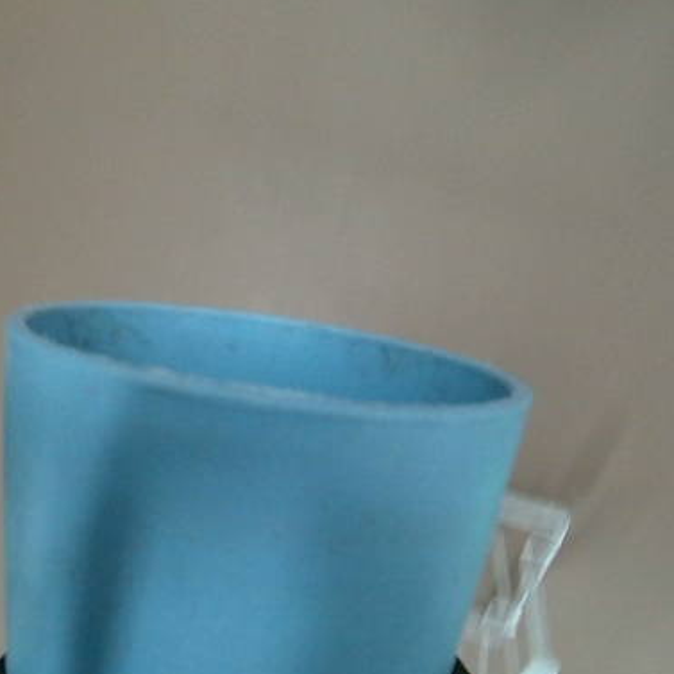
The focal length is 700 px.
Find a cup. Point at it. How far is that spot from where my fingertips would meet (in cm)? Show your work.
Where the fingertips would meet: pixel (237, 655), depth ~ 16.4 cm
Cup: pixel (252, 501), depth ~ 10.4 cm
Ahead = object depth - fingertip depth = 10.4 - 16.4 = -6.0 cm
Right of the fingertips ~ 0.6 cm
Down from the fingertips ~ -4.6 cm
Total distance = sqrt(ahead**2 + right**2 + down**2) = sqrt((-6.0)**2 + 0.6**2 + (-4.6)**2) = 7.6 cm
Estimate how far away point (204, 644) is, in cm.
11.7
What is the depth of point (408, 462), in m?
0.110
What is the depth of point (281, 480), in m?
0.103
